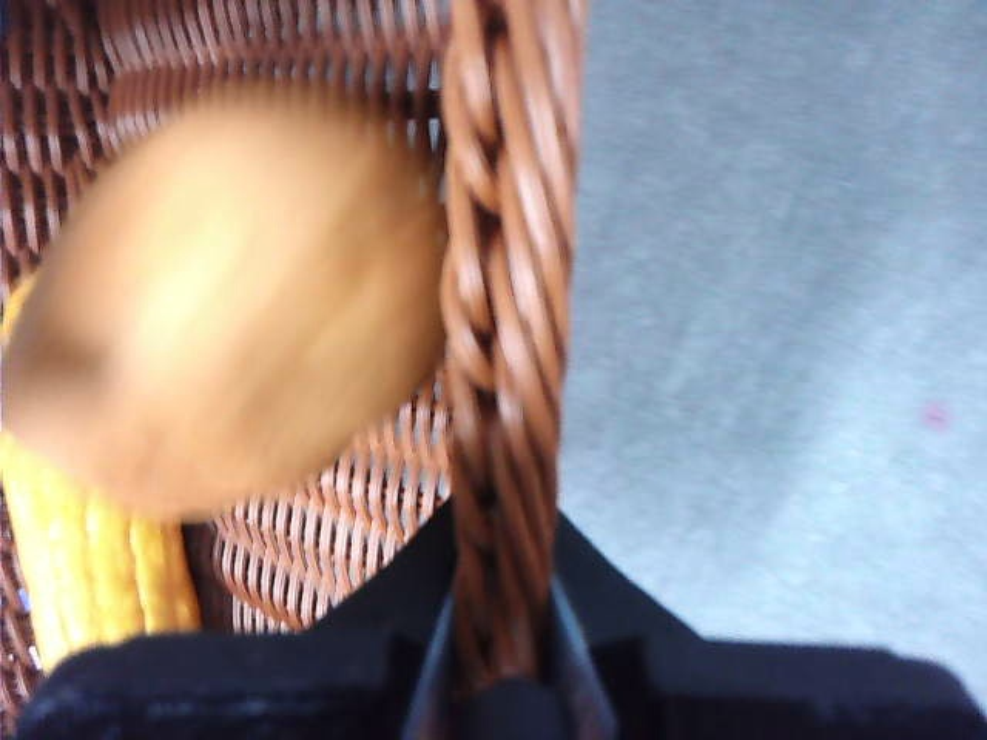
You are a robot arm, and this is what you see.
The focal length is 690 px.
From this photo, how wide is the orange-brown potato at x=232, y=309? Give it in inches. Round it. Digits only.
3
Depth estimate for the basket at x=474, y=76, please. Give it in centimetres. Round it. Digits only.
8
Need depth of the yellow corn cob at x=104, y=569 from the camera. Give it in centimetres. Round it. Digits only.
19
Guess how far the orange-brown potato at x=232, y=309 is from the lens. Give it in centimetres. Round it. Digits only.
14
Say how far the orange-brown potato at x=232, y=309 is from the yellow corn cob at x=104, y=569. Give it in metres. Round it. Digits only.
0.10
